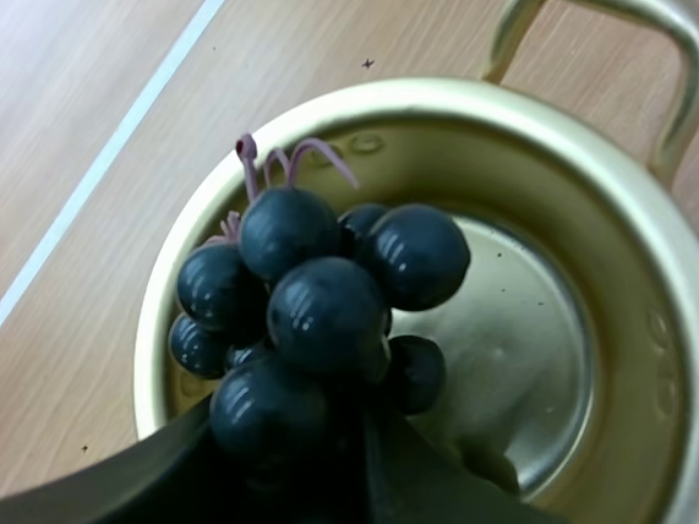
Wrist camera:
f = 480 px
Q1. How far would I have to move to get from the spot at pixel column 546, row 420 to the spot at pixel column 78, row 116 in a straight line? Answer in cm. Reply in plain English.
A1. I'd say 30.2cm.

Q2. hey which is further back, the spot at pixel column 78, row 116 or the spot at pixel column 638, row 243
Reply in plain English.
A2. It would be the spot at pixel column 78, row 116.

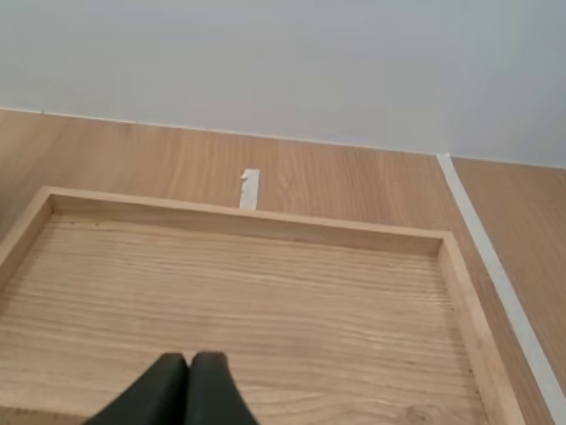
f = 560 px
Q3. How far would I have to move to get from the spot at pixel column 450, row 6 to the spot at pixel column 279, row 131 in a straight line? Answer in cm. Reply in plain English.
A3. I'd say 16.5cm.

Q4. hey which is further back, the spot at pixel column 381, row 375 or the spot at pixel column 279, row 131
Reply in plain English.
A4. It would be the spot at pixel column 279, row 131.

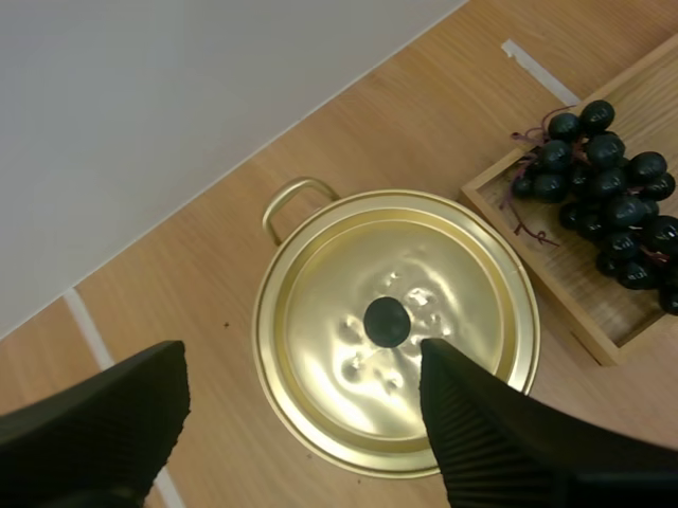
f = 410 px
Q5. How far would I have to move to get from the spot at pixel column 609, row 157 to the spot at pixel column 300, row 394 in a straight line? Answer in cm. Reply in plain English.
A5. I'd say 24.4cm.

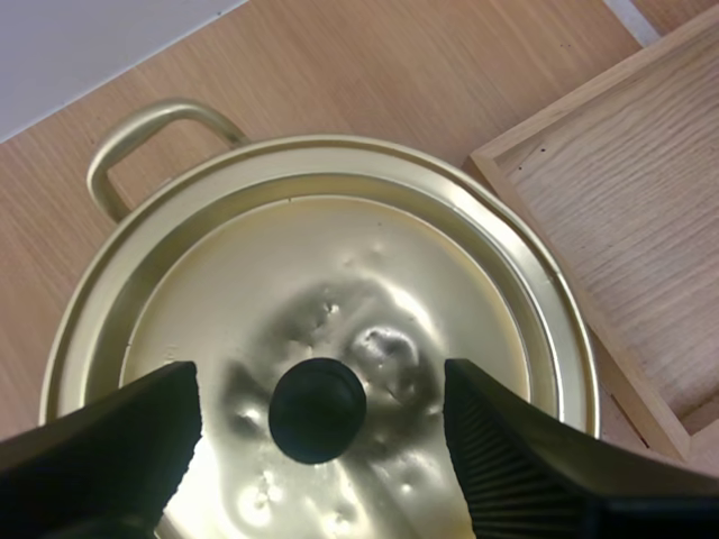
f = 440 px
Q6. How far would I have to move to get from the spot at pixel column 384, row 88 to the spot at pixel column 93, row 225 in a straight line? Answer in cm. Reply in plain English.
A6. I'd say 17.0cm.

